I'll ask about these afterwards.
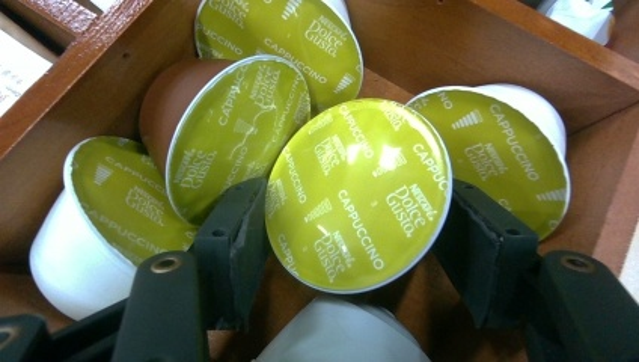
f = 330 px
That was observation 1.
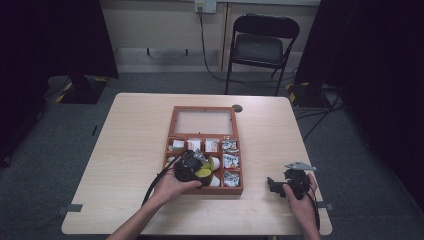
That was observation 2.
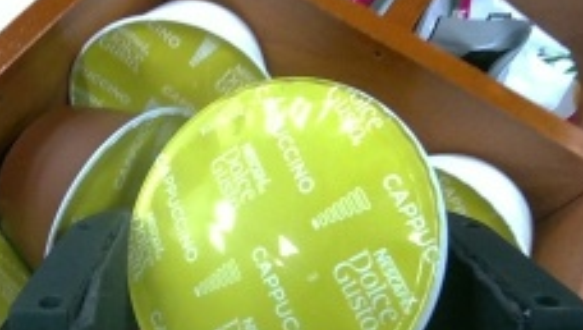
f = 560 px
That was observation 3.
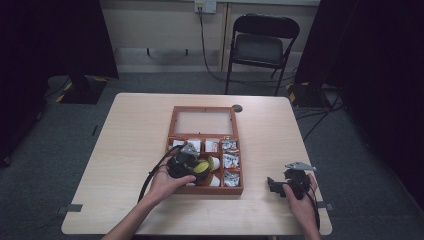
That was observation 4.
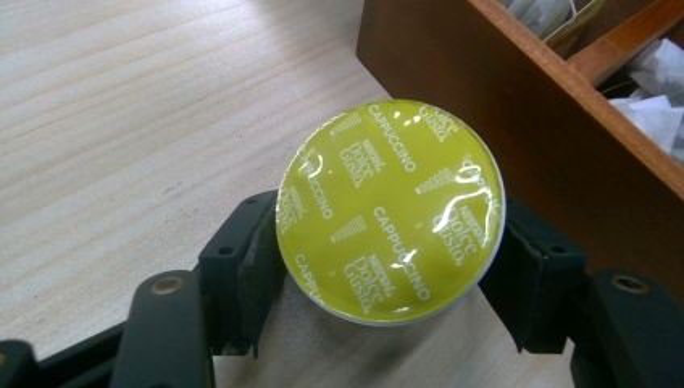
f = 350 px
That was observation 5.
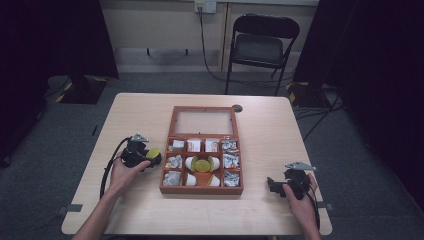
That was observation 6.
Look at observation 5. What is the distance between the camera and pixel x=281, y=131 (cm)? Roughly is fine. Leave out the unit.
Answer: 12
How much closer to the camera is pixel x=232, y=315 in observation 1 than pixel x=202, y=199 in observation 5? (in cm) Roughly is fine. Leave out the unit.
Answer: 5
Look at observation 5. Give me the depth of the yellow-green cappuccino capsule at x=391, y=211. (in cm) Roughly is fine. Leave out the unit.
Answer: 7
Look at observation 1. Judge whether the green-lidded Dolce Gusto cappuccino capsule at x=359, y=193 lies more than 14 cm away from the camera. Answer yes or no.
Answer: no
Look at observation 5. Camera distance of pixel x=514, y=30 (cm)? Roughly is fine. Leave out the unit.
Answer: 8
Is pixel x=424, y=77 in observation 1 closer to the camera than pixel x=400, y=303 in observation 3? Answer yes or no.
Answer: no
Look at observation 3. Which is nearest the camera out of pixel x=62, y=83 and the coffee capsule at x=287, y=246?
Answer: coffee capsule at x=287, y=246
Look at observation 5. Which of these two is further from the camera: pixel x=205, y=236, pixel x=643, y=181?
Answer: pixel x=205, y=236
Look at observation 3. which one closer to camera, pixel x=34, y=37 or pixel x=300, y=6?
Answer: pixel x=34, y=37
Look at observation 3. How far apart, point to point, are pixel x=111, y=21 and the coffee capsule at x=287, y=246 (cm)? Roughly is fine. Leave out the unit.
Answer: 9
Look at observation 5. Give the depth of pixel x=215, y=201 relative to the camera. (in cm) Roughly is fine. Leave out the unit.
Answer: 11
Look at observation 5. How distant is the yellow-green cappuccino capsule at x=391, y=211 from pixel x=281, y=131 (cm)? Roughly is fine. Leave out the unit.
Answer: 7
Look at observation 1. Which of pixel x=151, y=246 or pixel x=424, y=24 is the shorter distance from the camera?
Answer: pixel x=151, y=246
